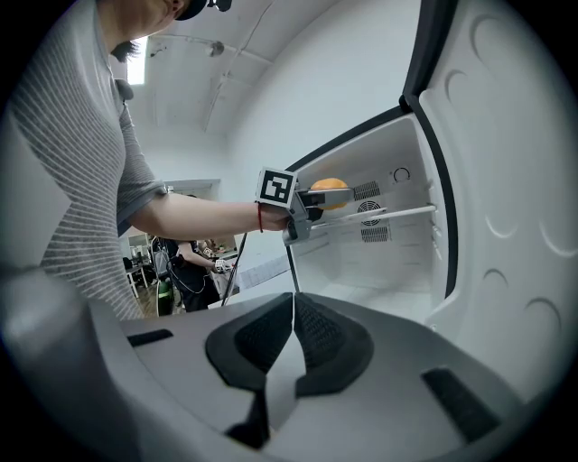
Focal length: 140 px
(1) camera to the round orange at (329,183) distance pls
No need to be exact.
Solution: 28 cm
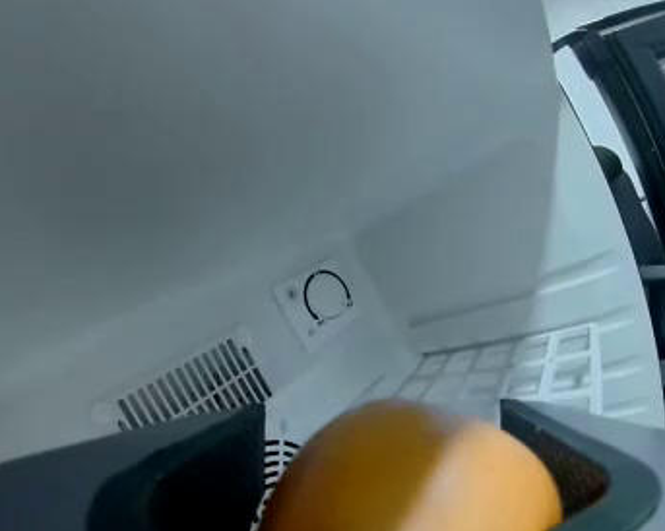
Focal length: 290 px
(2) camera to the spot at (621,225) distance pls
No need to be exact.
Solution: 13 cm
